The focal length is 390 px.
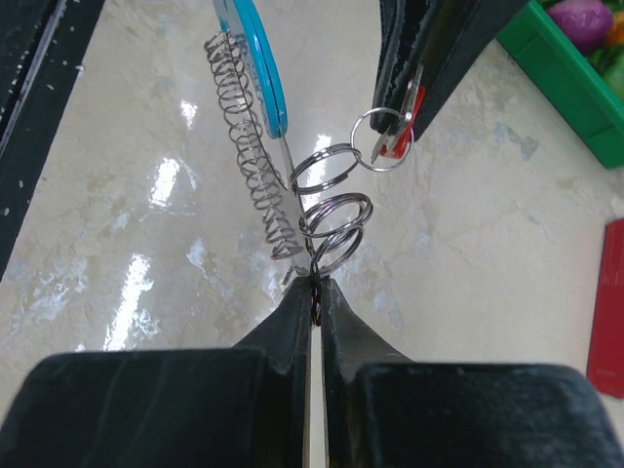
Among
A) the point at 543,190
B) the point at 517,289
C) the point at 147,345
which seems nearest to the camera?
the point at 147,345

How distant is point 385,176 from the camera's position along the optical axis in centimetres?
38.2

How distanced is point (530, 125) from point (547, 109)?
33 millimetres

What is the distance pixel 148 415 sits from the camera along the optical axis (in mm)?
30

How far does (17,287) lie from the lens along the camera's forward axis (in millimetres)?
301

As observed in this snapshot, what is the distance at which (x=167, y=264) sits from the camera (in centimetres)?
32.7

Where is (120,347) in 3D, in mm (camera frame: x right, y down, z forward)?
(-162, 87, 309)

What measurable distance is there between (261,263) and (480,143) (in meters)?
0.266

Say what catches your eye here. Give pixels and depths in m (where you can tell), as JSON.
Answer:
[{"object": "keyring", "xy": [259, 60]}, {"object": "red-tagged key", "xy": [400, 145], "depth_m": 0.115}]

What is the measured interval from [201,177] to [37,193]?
0.133 metres

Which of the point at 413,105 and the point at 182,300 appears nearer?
the point at 413,105

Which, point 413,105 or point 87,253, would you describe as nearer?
point 413,105

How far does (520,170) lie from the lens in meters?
0.416

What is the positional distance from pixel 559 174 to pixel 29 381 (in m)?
0.499

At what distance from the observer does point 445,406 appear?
0.031 m

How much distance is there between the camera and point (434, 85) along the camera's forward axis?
108mm

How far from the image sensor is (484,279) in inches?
15.17

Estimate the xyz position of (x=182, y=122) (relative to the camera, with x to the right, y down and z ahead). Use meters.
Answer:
(-0.126, -0.108, 0.350)
